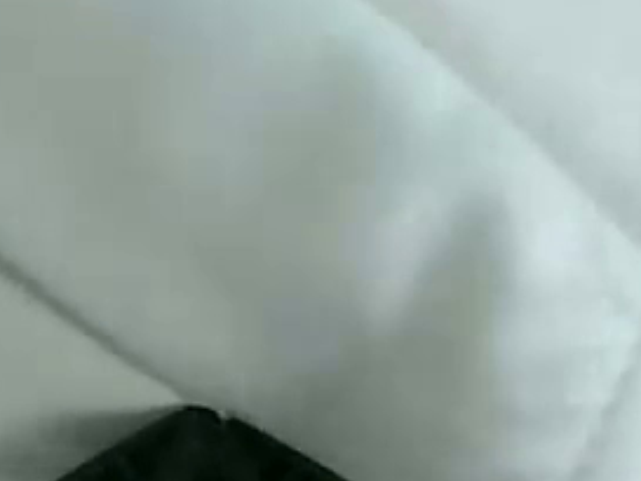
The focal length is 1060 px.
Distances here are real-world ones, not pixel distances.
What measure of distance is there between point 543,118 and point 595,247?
16 mm

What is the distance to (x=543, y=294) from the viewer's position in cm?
11.9

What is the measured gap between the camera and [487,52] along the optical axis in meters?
0.117

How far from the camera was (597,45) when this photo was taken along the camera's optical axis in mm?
119

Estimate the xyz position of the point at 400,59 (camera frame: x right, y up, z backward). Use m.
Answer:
(0.009, 0.019, -0.115)

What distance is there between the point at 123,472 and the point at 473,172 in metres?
0.050

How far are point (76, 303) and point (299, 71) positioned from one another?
35 mm

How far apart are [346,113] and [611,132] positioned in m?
0.030

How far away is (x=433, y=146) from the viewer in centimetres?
11.6

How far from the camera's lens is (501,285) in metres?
0.119

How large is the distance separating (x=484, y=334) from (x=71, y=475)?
0.048 meters

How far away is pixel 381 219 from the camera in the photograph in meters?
0.116

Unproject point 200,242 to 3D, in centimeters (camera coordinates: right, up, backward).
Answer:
(-1.3, 0.0, -11.4)

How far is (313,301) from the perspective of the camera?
116 millimetres

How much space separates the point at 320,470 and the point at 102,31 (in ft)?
0.168

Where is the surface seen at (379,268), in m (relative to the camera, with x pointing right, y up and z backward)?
(0.006, -0.003, -0.117)

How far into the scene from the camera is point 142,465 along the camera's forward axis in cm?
11.0

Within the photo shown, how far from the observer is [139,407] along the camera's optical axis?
0.118 metres
